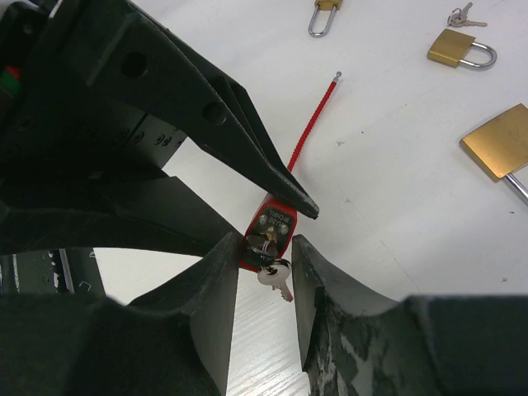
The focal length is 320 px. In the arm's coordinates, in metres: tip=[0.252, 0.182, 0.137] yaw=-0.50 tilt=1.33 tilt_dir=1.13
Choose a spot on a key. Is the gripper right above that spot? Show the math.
Key: at (274, 274)
Spot straight below the gripper: (265, 242)
Offset right in the image: about 0.003 m
Offset up in the image: about -0.014 m
Image right, in the arm's axes = (cos(yaw), sin(yaw)) = (cos(-0.50), sin(-0.50)) = (0.878, -0.479)
Image up, in the arm's axes = (-sin(yaw), cos(yaw)) = (0.479, 0.878)
Move = offset right * image right + offset up * image up = 0.003 * (0.878, -0.479) + (-0.014) * (0.479, 0.878) = (-0.004, -0.014) m
Target = tip + move = (0.252, 0.182) + (-0.004, -0.014) = (0.248, 0.168) m
Length of the move = sqrt((-0.004)^2 + (-0.014)^2) = 0.015 m
Lined up (within 0.02 m)? 0.015 < 0.02, so yes
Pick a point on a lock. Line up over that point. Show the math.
Lock: at (451, 45)
Spot straight below the gripper: (265, 242)
Offset right in the image: about 0.160 m
Offset up in the image: about 0.230 m
Image right, in the arm's axes = (cos(yaw), sin(yaw)) = (cos(-0.50), sin(-0.50)) = (0.878, -0.479)
Image up, in the arm's axes = (-sin(yaw), cos(yaw)) = (0.479, 0.878)
Move = offset right * image right + offset up * image up = 0.160 * (0.878, -0.479) + 0.230 * (0.479, 0.878) = (0.251, 0.125) m
Target = tip + move = (0.252, 0.182) + (0.251, 0.125) = (0.503, 0.307) m
Length of the move = sqrt(0.251^2 + 0.125^2) = 0.280 m
Lined up before the move (within 0.02 m)? 0.280 >= 0.02, so no
